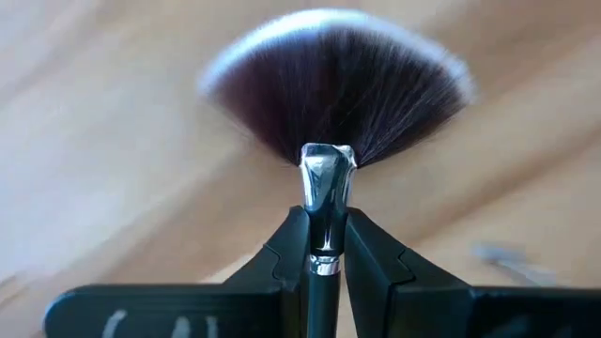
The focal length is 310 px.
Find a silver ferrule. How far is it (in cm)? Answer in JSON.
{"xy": [329, 165], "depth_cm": 9.3}
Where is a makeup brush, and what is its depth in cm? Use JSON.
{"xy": [341, 87], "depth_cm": 9.5}
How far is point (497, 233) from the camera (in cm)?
14.4
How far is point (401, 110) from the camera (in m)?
0.098
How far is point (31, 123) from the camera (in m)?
0.121
